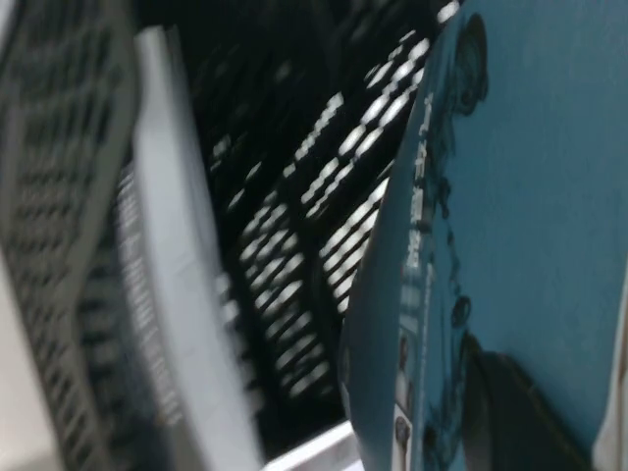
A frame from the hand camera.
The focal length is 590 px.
range to the spot at (x=84, y=80) - 236mm
point-to-point distance the spot at (x=52, y=105)–the spot at (x=84, y=80) - 42mm
measured distance the spot at (x=475, y=381) to the spot at (x=60, y=420) - 334mm
dist the spot at (x=545, y=432) to the spot at (x=296, y=406) - 378mm
the spot at (x=296, y=406) distance to camera - 445mm
range to the spot at (x=475, y=381) - 105mm
the spot at (x=60, y=420) depth value - 371mm
